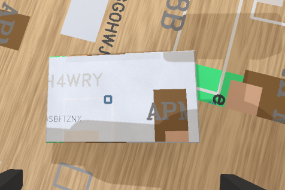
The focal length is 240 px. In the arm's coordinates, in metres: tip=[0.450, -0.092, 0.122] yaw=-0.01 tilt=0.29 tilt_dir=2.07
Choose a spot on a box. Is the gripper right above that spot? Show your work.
Box: pixel (123, 98)
Going straight down, the gripper lands at: (132, 160)
Gap right in the image ~ -0.003 m
Gap up in the image ~ 0.048 m
Image right, in the arm's axes = (cos(yaw), sin(yaw)) = (cos(-0.01), sin(-0.01)) = (1.000, -0.010)
Image up, in the arm's axes = (-sin(yaw), cos(yaw)) = (0.010, 1.000)
Move = gap right * image right + gap up * image up = -0.003 * (1.000, -0.010) + 0.048 * (0.010, 1.000) = (-0.003, 0.048) m
Target = tip + move = (0.450, -0.092) + (-0.003, 0.048) = (0.447, -0.044) m
Distance to move = sqrt((-0.003)**2 + 0.048**2) = 0.048 m
Lined up (within 0.02 m)? 0.048 >= 0.02, so no
